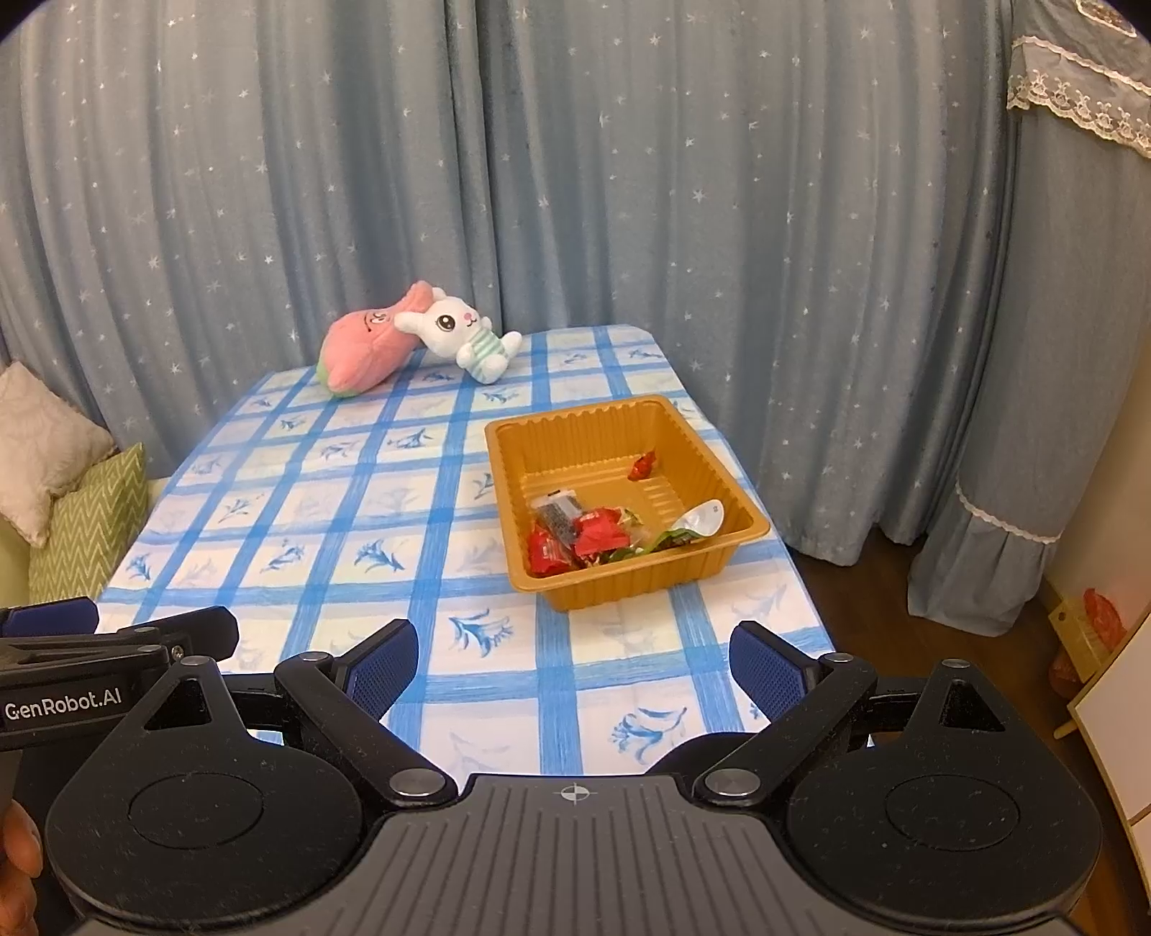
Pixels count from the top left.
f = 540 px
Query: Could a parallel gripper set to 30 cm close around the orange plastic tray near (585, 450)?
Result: yes
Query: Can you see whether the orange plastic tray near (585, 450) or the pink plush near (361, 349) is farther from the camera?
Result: The pink plush is deeper.
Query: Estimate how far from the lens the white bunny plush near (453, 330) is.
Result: Around 75.6 cm.
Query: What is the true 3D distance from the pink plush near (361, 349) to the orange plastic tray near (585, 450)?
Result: Looks like 41.3 cm.
